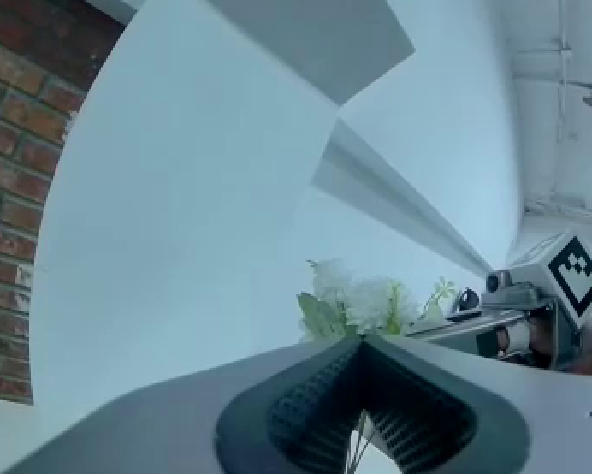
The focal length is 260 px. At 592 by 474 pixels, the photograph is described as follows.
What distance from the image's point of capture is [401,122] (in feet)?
2.080

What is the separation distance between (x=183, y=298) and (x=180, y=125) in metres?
0.262

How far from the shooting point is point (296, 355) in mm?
94

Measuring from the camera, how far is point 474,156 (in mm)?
1099

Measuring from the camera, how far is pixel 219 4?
29.3 centimetres

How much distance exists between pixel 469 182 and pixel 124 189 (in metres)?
1.383

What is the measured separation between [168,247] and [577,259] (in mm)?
486

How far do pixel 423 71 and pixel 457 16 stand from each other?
1.400 feet

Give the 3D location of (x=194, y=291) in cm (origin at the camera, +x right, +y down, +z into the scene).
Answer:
(-16.7, 8.9, 42.6)

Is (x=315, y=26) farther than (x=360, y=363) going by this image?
Yes

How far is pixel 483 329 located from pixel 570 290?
0.274 feet

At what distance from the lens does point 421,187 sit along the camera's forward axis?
795 mm

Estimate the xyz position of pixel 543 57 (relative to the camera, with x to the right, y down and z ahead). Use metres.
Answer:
(1.639, -1.248, 1.024)

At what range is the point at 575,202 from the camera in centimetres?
241.3

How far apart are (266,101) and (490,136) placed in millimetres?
1515

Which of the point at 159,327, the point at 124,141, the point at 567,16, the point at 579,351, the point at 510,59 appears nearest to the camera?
the point at 579,351

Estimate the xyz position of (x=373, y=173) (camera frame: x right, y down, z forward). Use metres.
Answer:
(0.244, -0.203, 0.785)

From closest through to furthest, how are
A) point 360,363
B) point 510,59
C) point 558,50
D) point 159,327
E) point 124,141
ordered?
point 360,363 < point 124,141 < point 159,327 < point 558,50 < point 510,59

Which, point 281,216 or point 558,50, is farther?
point 558,50

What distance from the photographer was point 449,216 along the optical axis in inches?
40.28

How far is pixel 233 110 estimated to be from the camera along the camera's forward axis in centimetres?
37.3

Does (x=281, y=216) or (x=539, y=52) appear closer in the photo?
(x=281, y=216)

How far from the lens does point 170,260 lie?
0.393 metres
